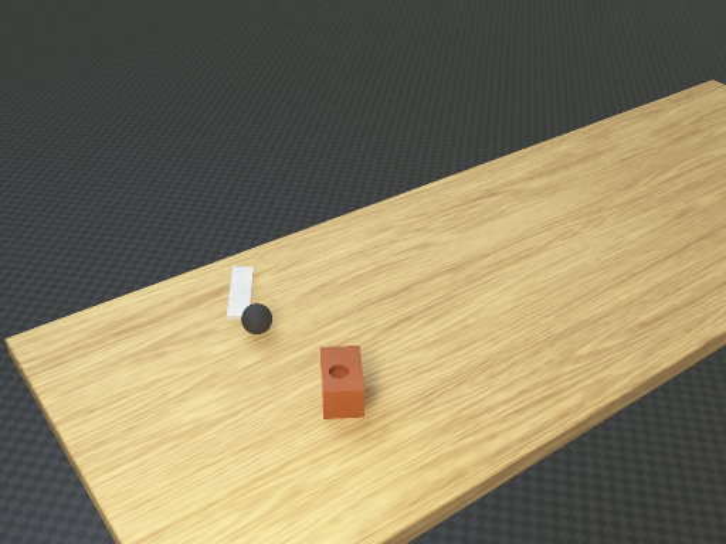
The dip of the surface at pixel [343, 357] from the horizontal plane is 1°.
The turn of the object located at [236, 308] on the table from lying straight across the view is 87°.
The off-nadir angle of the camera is 54°.
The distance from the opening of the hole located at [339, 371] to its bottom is 1 cm.
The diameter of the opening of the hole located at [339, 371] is 2 cm.
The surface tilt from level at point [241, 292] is 0°.
